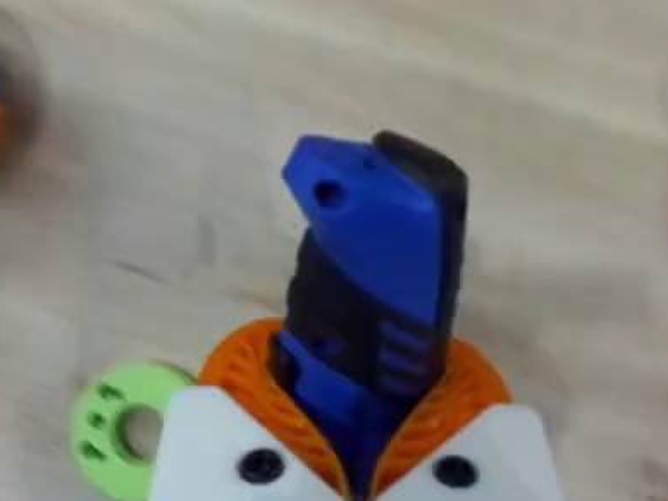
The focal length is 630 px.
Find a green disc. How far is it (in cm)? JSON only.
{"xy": [135, 388], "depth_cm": 40.6}
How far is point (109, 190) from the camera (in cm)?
43.3
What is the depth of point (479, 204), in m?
0.43
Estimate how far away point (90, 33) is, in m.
0.43
